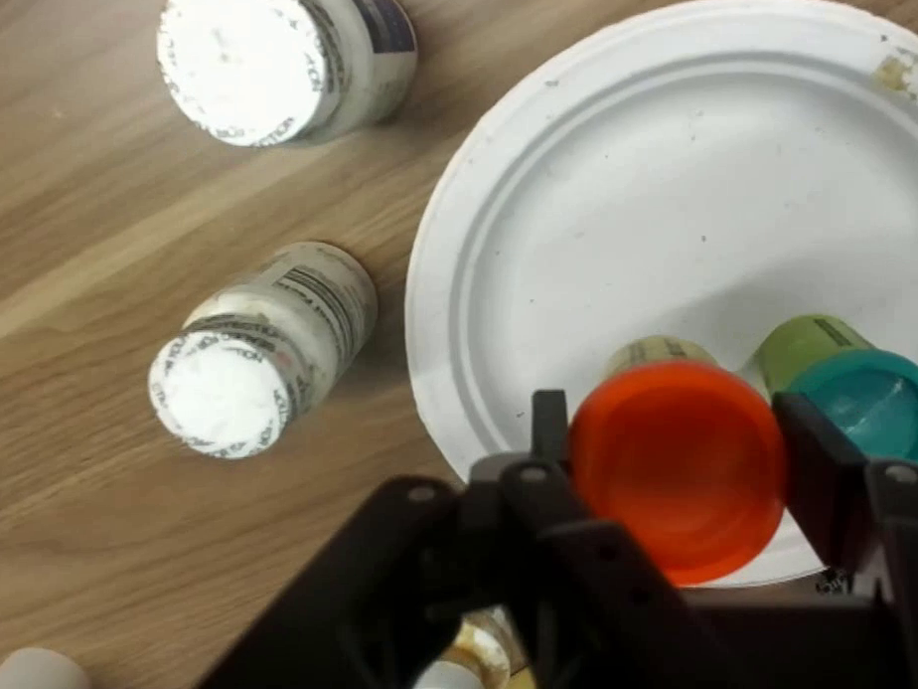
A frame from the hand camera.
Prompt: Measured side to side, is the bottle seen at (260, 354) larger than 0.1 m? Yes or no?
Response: no

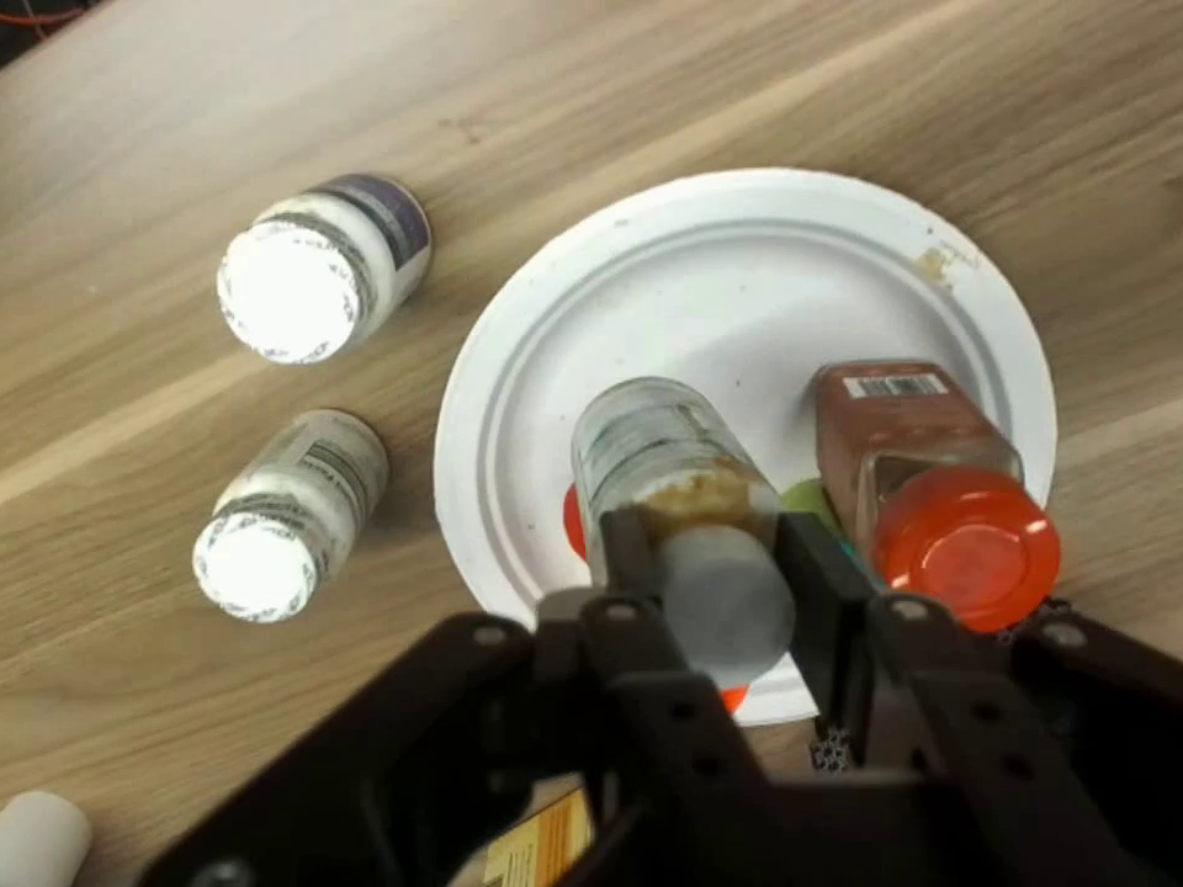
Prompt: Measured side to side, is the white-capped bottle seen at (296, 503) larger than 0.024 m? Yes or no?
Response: yes

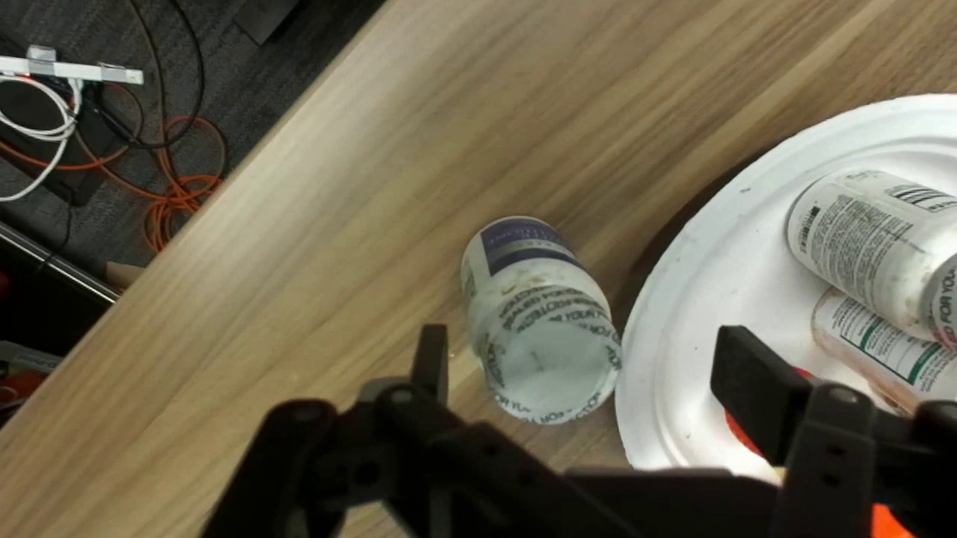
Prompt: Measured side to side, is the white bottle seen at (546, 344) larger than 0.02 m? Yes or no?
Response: yes

